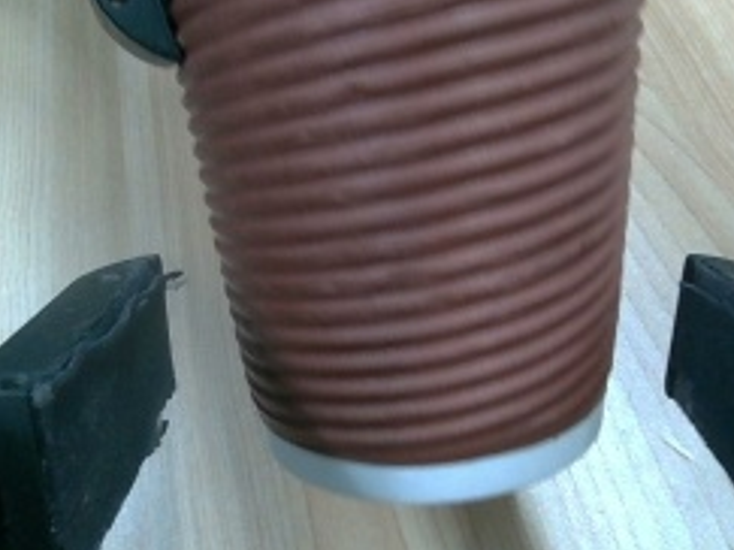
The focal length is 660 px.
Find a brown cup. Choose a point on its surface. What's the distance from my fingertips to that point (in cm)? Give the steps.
Where the fingertips would meet: at (418, 307), depth: about 11.2 cm
Brown cup: at (409, 25), depth: about 7.9 cm
Ahead = object depth - fingertip depth = 7.9 - 11.2 = -3.3 cm
Right of the fingertips: about -0.4 cm
Down from the fingertips: about -3.6 cm
Total distance = sqrt(ahead^2 + right^2 + down^2) = sqrt((-3.3)^2 + (-0.4)^2 + (-3.6)^2) = 4.9 cm
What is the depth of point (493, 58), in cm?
8.1
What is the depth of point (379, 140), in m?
0.08
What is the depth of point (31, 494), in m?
0.07
